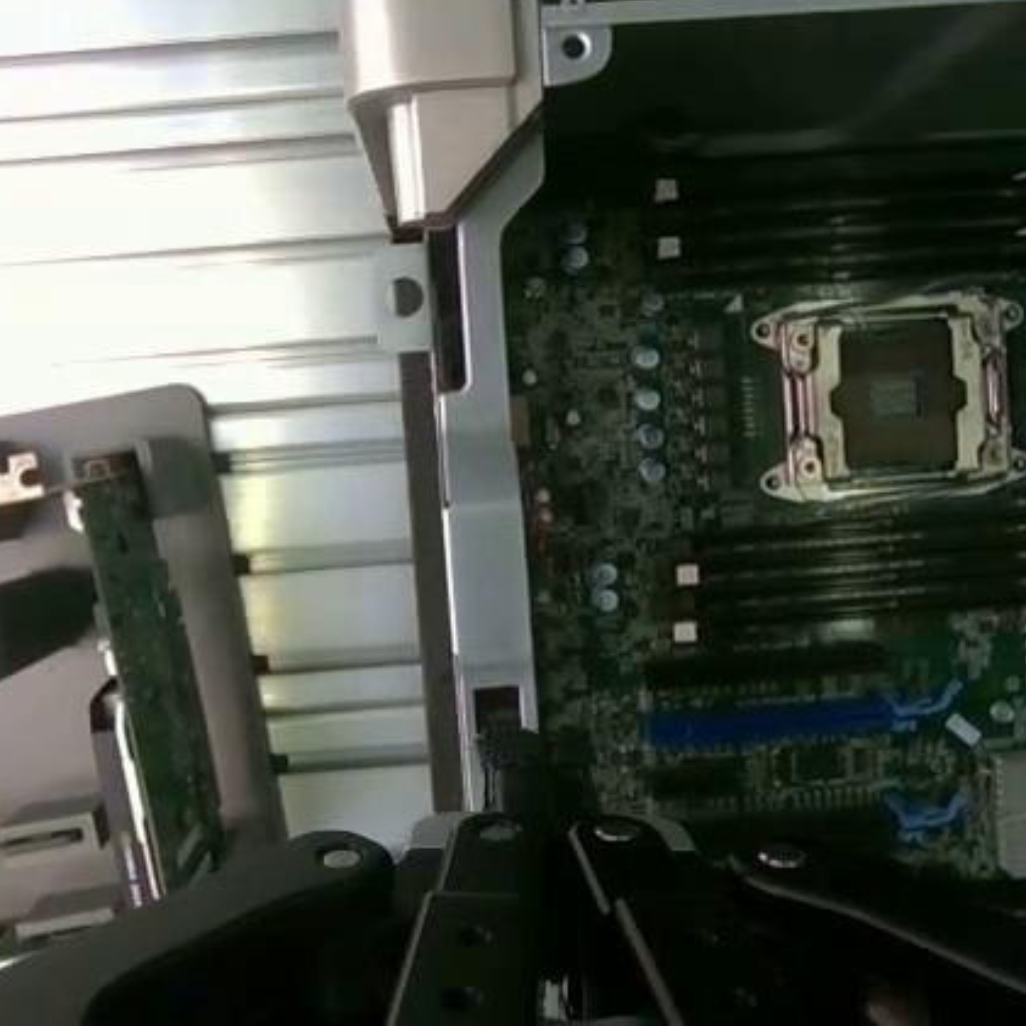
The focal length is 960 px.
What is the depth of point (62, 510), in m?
0.364
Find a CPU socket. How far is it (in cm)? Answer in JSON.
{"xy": [895, 386], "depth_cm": 35.1}
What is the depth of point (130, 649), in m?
0.297
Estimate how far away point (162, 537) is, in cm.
36.5
